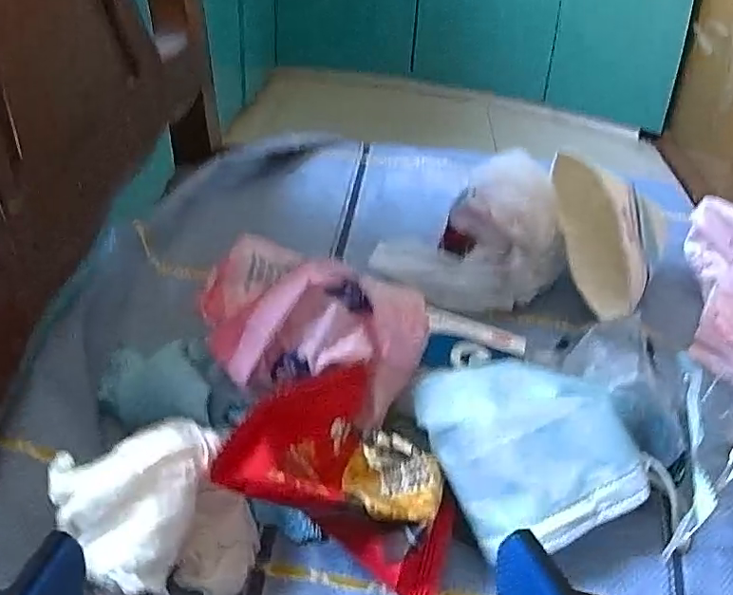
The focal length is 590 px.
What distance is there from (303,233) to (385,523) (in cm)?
21.5

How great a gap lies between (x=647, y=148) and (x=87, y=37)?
6.132ft

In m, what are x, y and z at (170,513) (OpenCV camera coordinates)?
(-0.055, 0.061, 0.151)

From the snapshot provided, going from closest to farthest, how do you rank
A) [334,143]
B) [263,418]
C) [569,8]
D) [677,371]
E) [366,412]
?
[263,418]
[366,412]
[677,371]
[334,143]
[569,8]

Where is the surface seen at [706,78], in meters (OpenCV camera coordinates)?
(1.026, -0.683, 1.442)

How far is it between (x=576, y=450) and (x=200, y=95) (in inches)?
13.24

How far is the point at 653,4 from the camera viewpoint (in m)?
1.48

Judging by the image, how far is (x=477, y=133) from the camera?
5.150ft

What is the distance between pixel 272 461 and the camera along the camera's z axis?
0.17m

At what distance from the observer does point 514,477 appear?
179 mm

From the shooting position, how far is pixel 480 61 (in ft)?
5.54

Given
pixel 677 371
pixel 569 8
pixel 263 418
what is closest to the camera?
pixel 263 418

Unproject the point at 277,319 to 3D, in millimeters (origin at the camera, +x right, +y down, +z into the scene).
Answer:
(-29, 7, 190)

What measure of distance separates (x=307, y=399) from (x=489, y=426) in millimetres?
61

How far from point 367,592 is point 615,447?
0.10 meters

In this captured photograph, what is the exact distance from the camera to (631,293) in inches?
10.80

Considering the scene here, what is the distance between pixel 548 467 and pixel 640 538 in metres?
0.07

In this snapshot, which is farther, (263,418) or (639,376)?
(639,376)

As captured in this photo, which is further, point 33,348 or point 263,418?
point 33,348

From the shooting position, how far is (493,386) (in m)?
0.19

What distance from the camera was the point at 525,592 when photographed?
0.10 m

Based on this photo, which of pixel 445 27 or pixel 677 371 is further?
pixel 445 27

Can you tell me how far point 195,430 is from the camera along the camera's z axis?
0.575 feet
